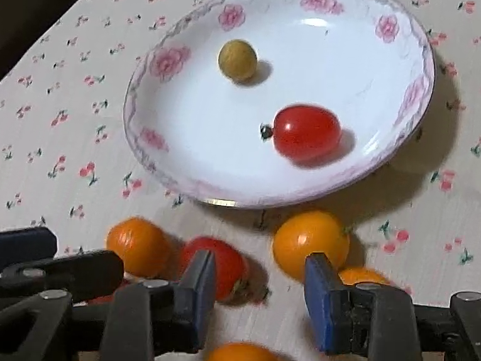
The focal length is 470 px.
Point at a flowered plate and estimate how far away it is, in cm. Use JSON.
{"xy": [154, 63], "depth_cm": 30.5}
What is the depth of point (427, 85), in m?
0.231
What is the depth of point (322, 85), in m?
0.289
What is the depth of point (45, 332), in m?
0.071
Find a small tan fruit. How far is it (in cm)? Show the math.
Location: (237, 60)
Edges: (230, 40), (245, 84)
Apparent size = √((245 − 230)² + (84 − 40)²) = 46 px
True size ≈ 3.0 cm
Distance from the camera = focal length × true size ÷ apparent size = 470 × 3.0 ÷ 46 = 30.7 cm
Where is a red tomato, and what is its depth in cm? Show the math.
Location: (308, 134)
Edges: (280, 153), (329, 110)
Apparent size = √((329 − 280)² + (153 − 110)²) = 65 px
True size ≈ 3.4 cm
Distance from the camera = focal length × true size ÷ apparent size = 470 × 3.4 ÷ 65 = 24.6 cm
